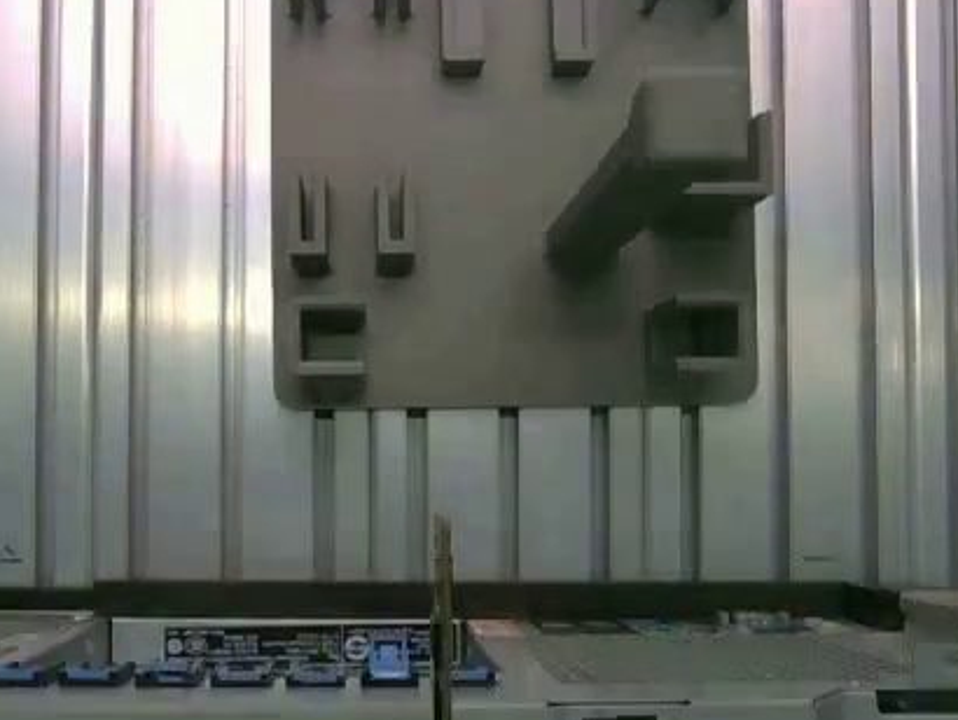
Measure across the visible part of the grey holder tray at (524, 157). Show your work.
Real span ~ 20.2 cm
Edges: (274, 156), (771, 148)
Apparent span = sqrt((771 - 274)**2 + (156 - 148)**2) = 497 px
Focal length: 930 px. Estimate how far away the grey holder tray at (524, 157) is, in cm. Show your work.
Distance = focal length * real span / apparent span = 930 * 20.2 / 497 = 37.8 cm
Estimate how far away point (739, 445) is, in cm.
40.3
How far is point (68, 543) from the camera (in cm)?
39.4
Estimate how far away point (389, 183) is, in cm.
38.9
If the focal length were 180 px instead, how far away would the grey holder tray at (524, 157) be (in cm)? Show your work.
Distance = focal length * real span / apparent span = 180 * 20.2 / 497 = 7.3 cm
